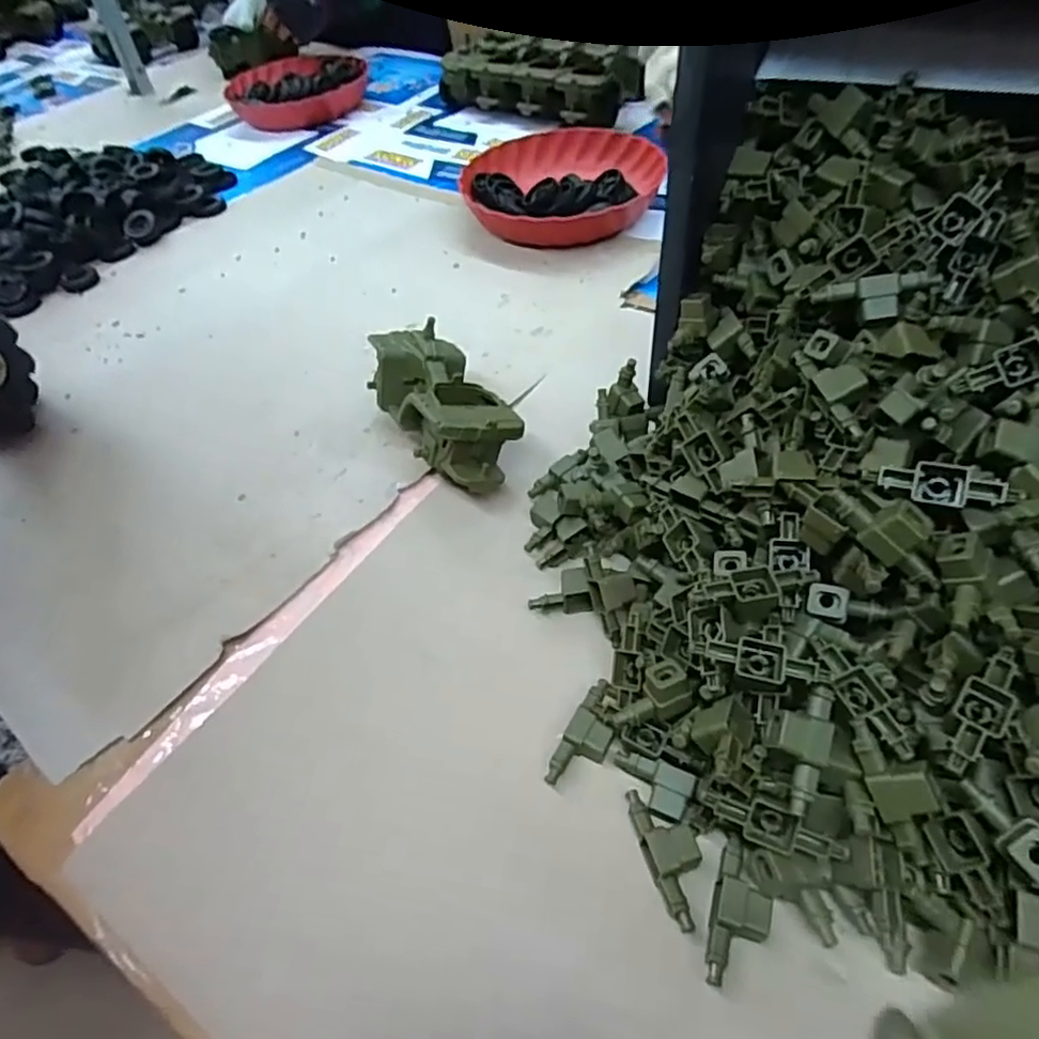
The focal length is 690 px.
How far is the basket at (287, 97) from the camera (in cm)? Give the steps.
Endpoints: (224, 97), (368, 80)
Real size ≈ 25.6 cm
Size in the image = √((368 - 224)² + (97 - 80)²) = 145 px
Distance from the camera = focal length × real size / size in the image = 690 × 25.6 / 145 = 121.8 cm
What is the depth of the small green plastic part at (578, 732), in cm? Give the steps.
Endpoints: (604, 680), (553, 786)
Real size ≈ 6.7 cm
Size in the image = √((604 - 553)² + (786 - 680)²) = 118 px
Distance from the camera = focal length × real size / size in the image = 690 × 6.7 / 118 = 39.2 cm
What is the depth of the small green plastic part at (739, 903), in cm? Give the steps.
Endpoints: (737, 837), (715, 987)
Real size ≈ 7.3 cm
Size in the image = √((737 - 715)² + (987 - 837)²) = 152 px
Distance from the camera = focal length × real size / size in the image = 690 × 7.3 / 152 = 33.1 cm
